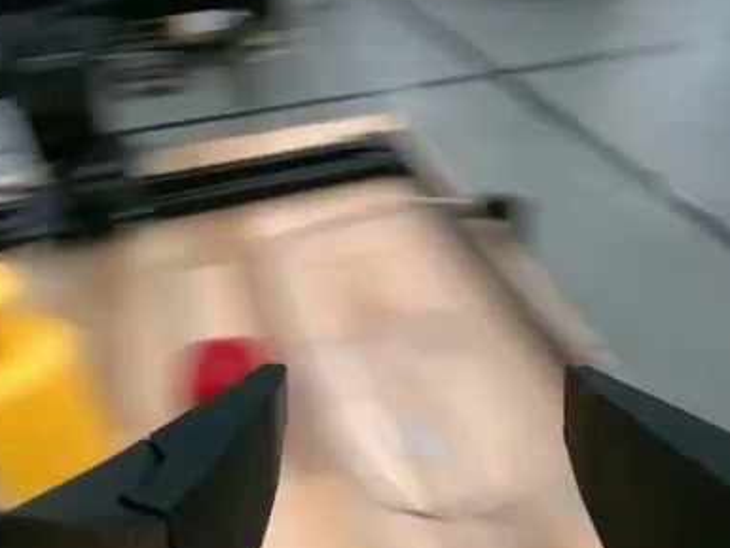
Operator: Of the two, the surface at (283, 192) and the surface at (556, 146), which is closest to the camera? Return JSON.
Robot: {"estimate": "surface at (283, 192)"}
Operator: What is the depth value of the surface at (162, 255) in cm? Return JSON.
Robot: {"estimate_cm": 63.8}
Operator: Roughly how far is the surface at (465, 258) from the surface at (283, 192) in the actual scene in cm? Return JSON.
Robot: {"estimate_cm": 23.8}
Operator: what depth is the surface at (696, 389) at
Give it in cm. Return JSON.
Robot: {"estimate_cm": 161.4}
